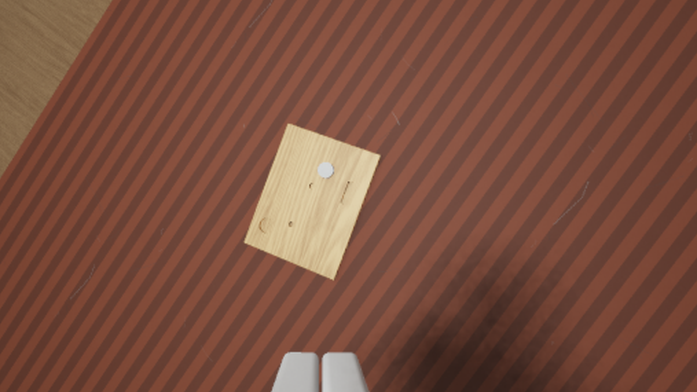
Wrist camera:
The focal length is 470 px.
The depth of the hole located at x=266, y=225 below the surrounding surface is 0.5 centimeters.
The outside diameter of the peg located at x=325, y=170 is 1.5 centimeters.
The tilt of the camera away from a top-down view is 8 deg.
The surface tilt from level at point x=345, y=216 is 0 deg.
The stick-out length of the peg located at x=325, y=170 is 0.7 centimeters.
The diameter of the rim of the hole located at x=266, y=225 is 1.5 centimeters.
